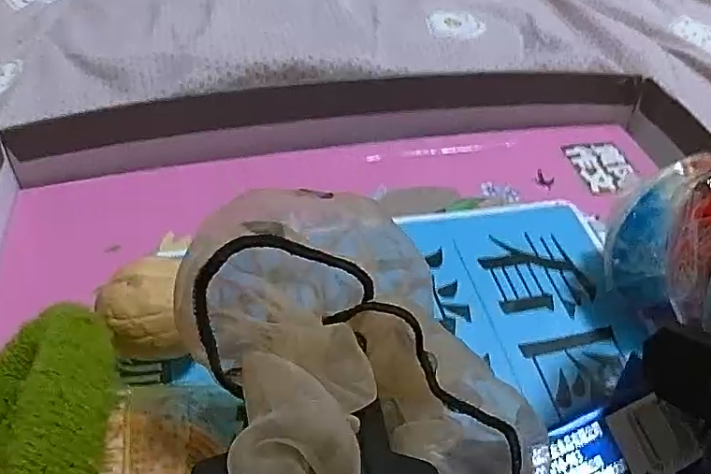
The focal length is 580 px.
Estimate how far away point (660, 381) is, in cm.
11.4
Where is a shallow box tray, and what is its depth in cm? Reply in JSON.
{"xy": [326, 105], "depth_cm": 23.2}
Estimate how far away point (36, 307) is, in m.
0.180
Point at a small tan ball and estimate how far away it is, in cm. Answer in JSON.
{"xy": [139, 313], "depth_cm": 15.3}
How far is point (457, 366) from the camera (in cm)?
11.4
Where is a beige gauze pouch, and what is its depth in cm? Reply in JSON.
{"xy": [298, 369], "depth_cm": 9.8}
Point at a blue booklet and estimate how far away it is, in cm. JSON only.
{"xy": [523, 294], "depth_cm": 18.6}
